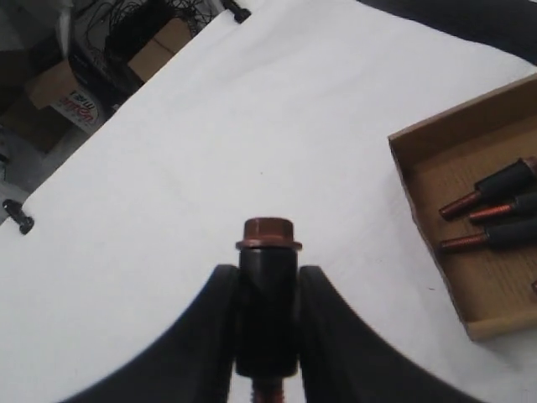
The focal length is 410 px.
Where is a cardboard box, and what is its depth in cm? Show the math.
Location: (170, 39)
Opposite edges: (136, 73), (186, 24)
Apparent span = sqrt((186 - 136)**2 + (73 - 24)**2) = 70 px
Real span ~ 31.3 cm
Distance = focal length * real span / apparent span = 410 * 31.3 / 70 = 183.3 cm
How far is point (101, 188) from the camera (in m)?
0.523
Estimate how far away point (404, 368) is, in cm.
7.0
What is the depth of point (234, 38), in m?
0.546
